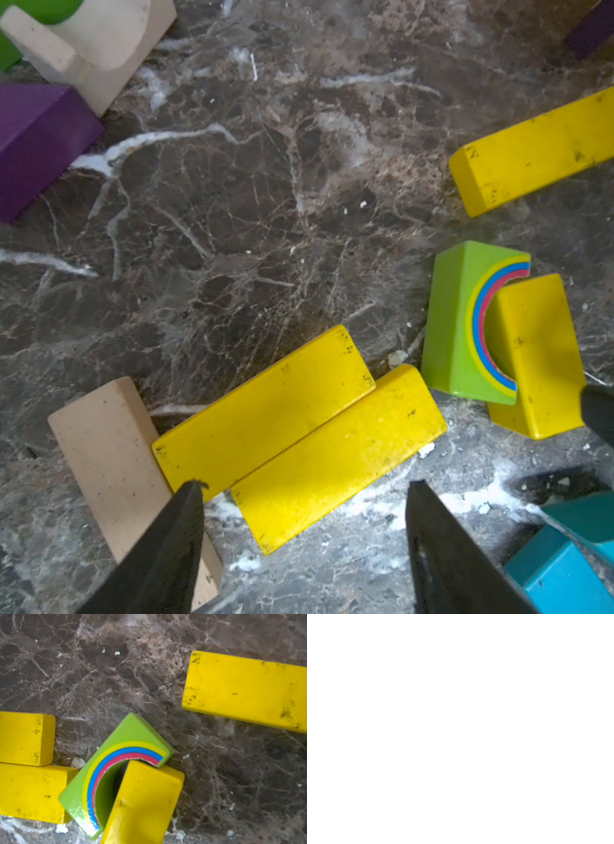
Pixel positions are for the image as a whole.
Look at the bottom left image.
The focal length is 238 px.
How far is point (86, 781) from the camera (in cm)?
12.3
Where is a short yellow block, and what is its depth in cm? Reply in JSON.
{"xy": [139, 824], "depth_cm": 11.8}
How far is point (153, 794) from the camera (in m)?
0.117
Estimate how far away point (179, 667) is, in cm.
14.4
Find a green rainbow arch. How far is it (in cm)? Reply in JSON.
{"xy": [114, 747], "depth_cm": 12.1}
